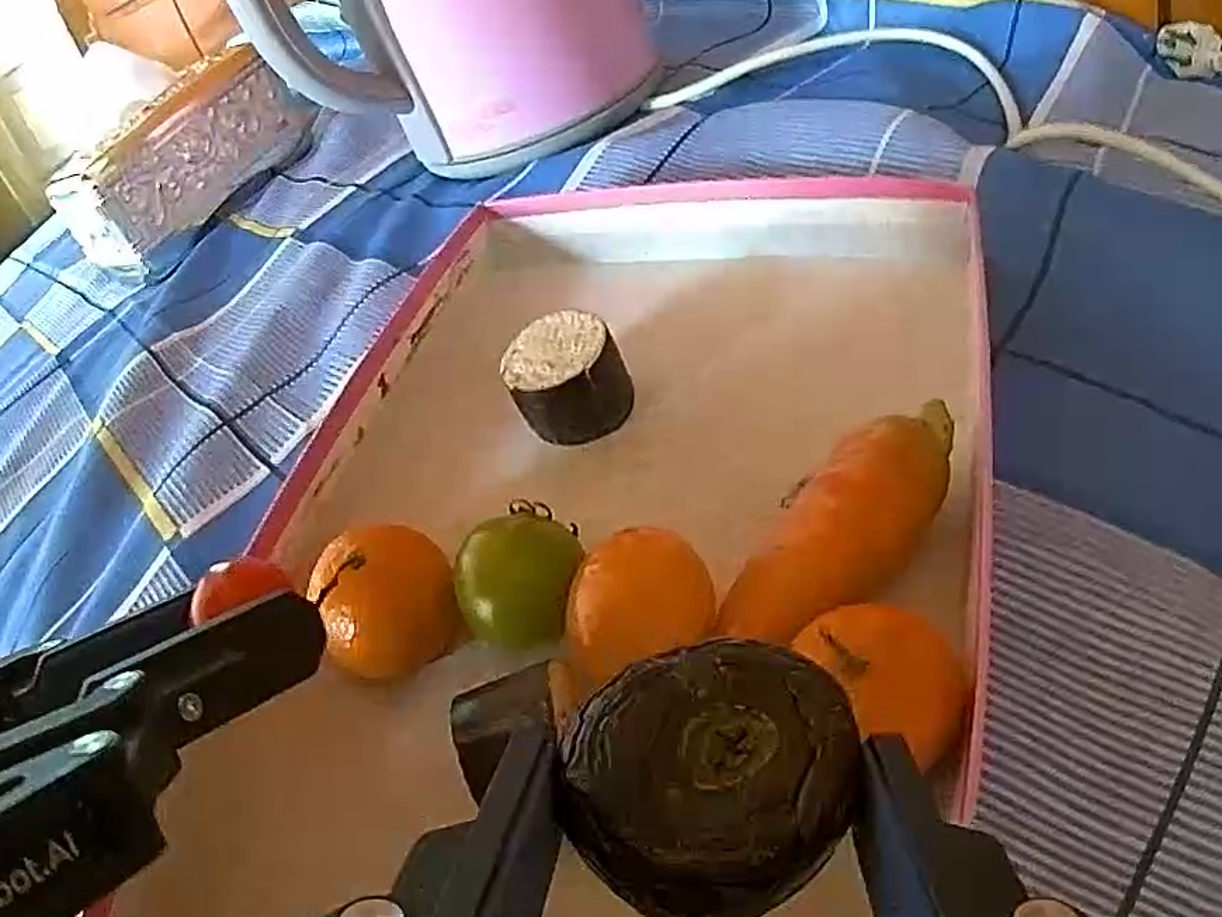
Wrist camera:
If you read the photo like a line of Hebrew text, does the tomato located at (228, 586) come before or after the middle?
after
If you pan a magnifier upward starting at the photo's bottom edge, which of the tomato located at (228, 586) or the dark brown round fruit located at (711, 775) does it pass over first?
the dark brown round fruit
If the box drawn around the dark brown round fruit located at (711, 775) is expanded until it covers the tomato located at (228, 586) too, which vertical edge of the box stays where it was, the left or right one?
right
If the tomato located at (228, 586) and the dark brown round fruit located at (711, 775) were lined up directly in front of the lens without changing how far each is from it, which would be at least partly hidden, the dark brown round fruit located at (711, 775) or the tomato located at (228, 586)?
the tomato
